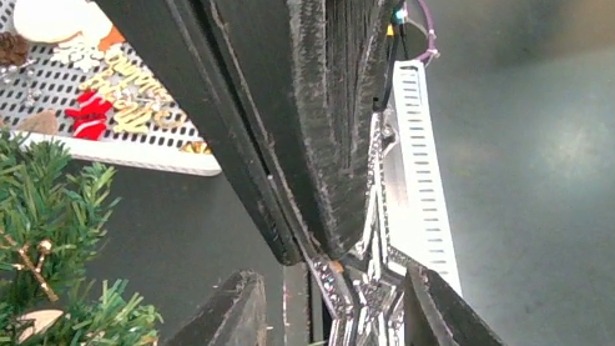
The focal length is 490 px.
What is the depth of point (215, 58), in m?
0.081
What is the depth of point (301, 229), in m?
0.090
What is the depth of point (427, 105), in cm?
58.8
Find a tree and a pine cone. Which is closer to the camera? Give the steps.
Tree: pixel (18, 221), depth: about 25.6 cm
Pine cone: pixel (4, 46), depth: about 51.6 cm
Compare the depths: 25.6 < 51.6
Closer to the camera: tree
